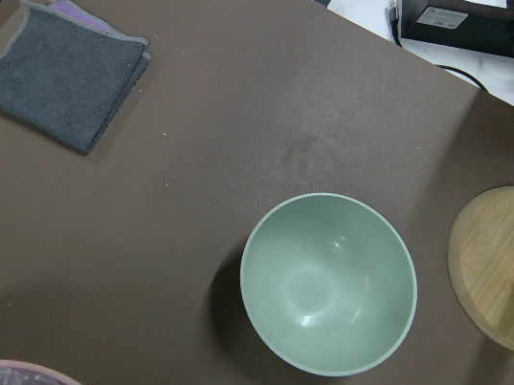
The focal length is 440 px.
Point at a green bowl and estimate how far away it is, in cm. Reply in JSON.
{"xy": [327, 277], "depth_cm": 37.8}
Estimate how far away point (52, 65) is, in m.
0.42
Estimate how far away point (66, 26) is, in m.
0.43
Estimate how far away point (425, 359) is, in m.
0.37
